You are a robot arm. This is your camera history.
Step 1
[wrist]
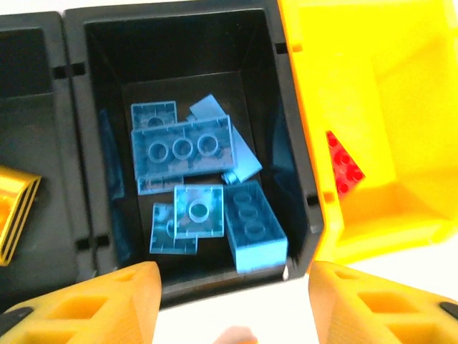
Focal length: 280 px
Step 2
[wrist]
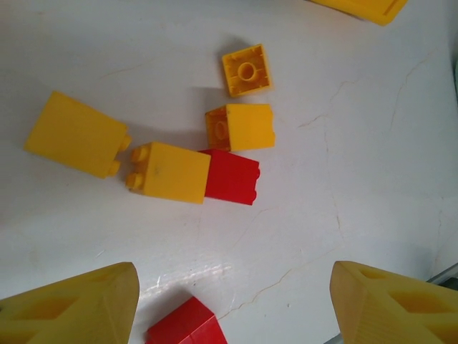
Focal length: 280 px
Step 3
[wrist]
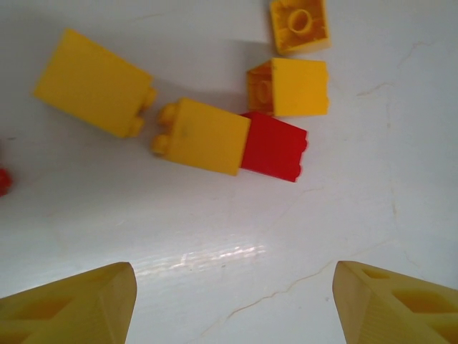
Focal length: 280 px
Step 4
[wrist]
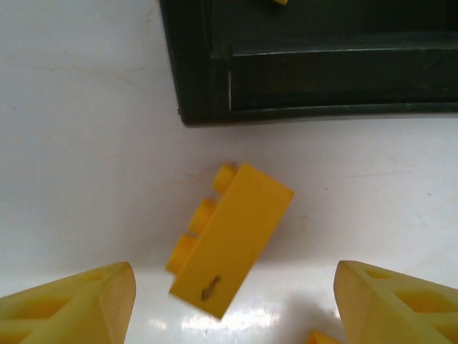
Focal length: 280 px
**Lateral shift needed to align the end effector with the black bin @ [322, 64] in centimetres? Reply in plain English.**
It comes to 2.4 centimeters right.

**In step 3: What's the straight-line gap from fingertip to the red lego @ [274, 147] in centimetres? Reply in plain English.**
About 8.4 centimeters from the red lego @ [274, 147].

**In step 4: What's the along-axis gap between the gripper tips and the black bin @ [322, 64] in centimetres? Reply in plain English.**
Roughly 1.3 centimeters ahead of the tips.

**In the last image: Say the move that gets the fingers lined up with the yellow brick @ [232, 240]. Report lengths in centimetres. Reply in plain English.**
Slide 0.0 centimeters left and 1.5 centimeters up.

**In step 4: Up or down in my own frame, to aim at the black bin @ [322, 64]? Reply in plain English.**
The answer is up.

